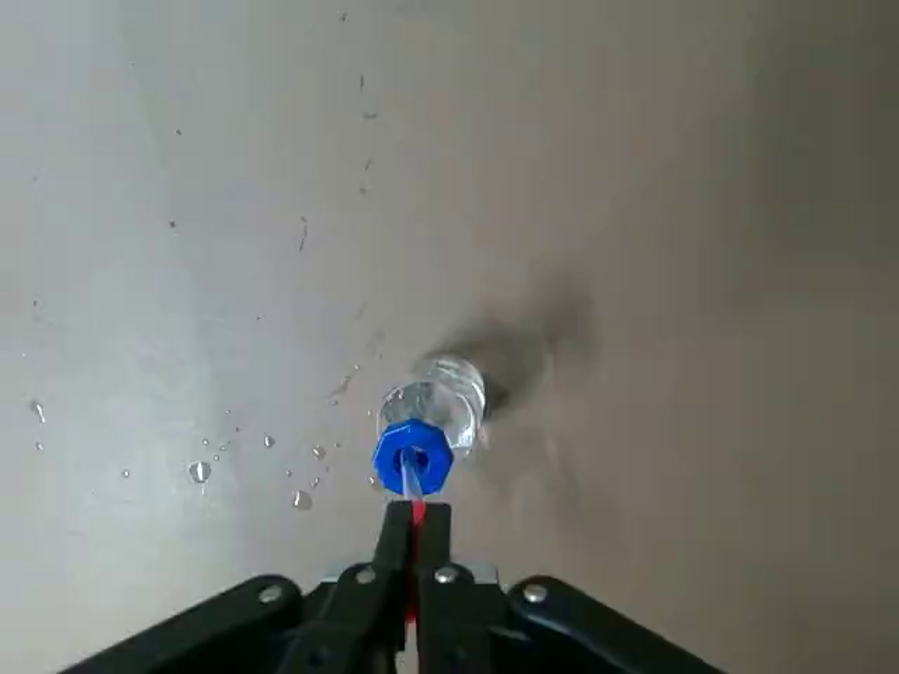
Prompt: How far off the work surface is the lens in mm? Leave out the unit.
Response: 333

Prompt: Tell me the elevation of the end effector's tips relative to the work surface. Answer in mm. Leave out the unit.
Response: 193

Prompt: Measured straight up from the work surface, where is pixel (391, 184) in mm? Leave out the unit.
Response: 0

